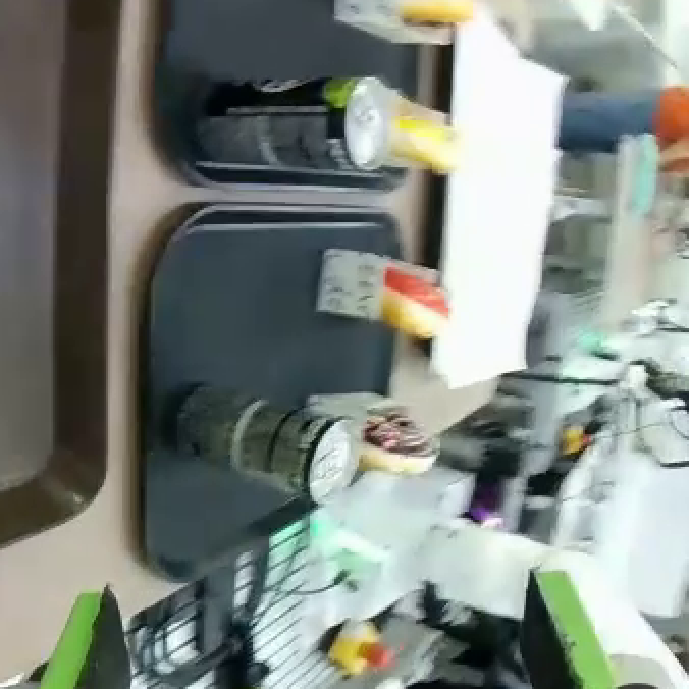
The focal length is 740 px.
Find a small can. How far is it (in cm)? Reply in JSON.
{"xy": [325, 123], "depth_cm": 37.8}
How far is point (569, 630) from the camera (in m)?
0.113
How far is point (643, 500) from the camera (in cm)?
248.6
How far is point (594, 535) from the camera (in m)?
2.578
